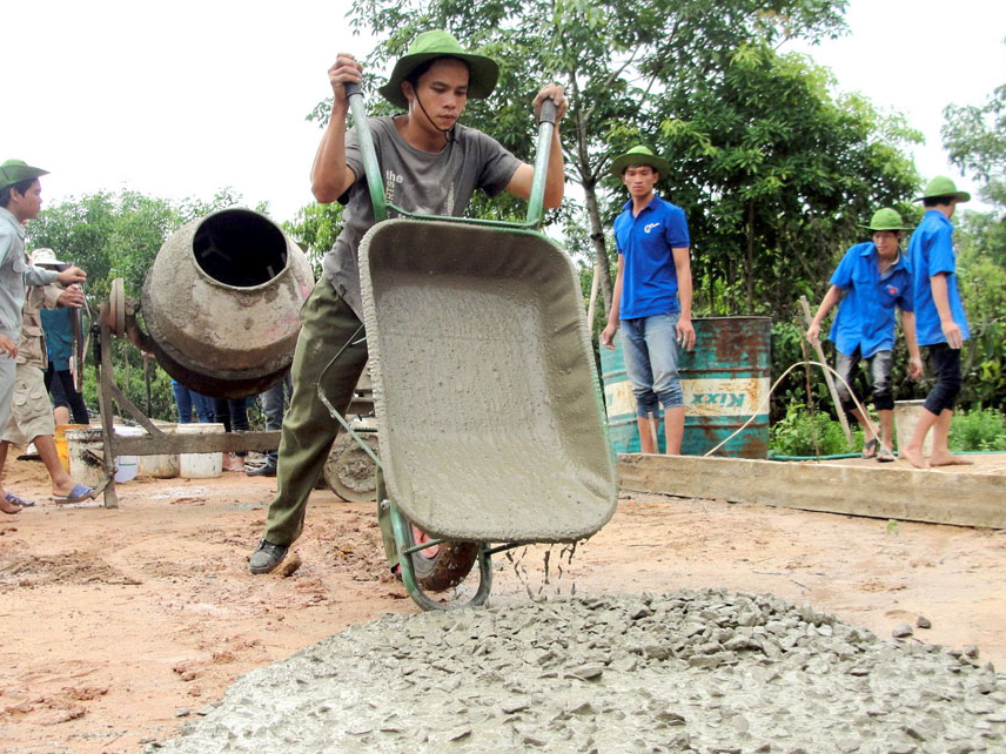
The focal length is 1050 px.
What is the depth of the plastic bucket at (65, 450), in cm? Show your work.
Endpoints: (87, 424), (68, 471)
Physical size ~ 38.8 cm
Apparent size = sqrt((87 - 68)**2 + (471 - 424)**2) = 51 px
Depth = focal length * physical size / apparent size = 1050 * 38.8 / 51 = 798.8 cm
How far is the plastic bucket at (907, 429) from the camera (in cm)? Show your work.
Endpoints: (922, 399), (923, 453)
Physical size ~ 36.2 cm
Apparent size = sqrt((923 - 922)**2 + (453 - 399)**2) = 54 px
Depth = focal length * physical size / apparent size = 1050 * 36.2 / 54 = 703.9 cm
